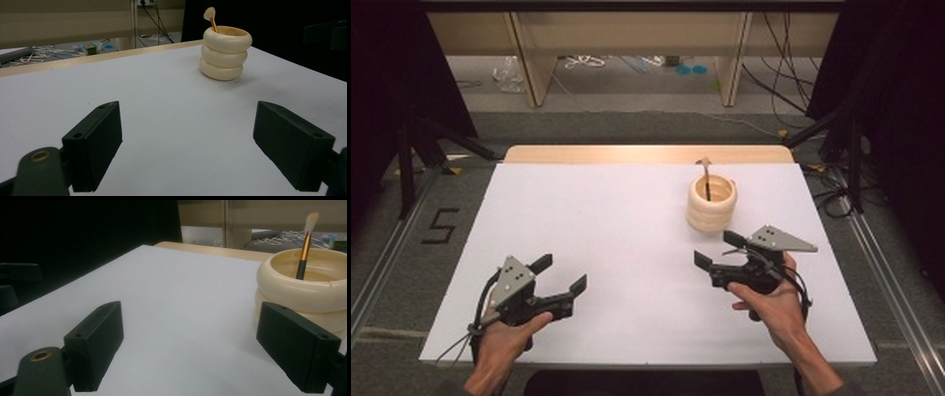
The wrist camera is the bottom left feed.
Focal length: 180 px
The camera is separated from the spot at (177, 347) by 26 centimeters.
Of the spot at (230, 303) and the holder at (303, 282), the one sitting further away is the spot at (230, 303).
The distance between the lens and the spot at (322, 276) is 23 centimeters.
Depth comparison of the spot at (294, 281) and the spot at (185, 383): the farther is the spot at (185, 383).
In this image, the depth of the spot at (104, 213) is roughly 97 centimeters.
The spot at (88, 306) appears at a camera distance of 39 centimeters.
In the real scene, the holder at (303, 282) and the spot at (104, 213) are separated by 105 centimeters, point to point.
